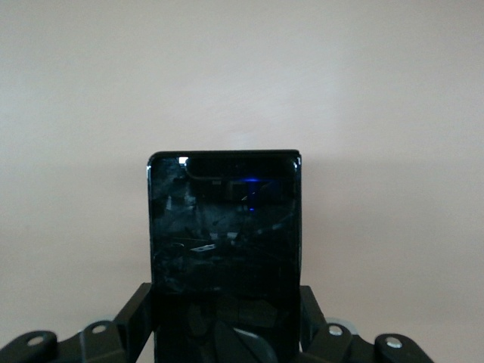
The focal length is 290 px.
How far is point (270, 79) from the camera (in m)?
0.26
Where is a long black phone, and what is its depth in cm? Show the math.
Location: (225, 207)
Opposite edges: (151, 256), (300, 256)
Apparent size = 300 − 151 = 149 px
Real size ≈ 6.8 cm
Depth = focal length × real size ÷ apparent size = 290 × 6.8 ÷ 149 = 13.2 cm
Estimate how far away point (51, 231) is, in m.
0.29
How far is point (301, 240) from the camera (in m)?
0.13
